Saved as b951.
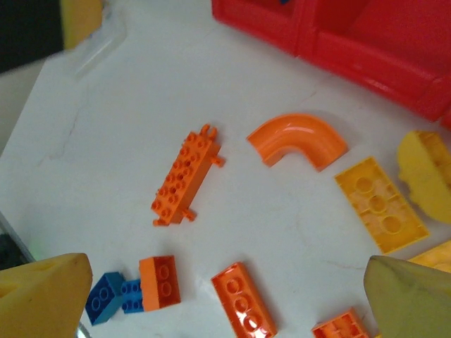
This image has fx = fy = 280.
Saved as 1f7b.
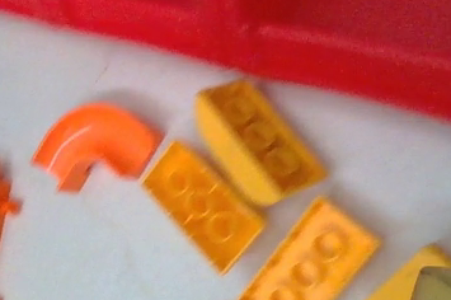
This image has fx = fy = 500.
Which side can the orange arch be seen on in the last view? left
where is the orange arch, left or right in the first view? right
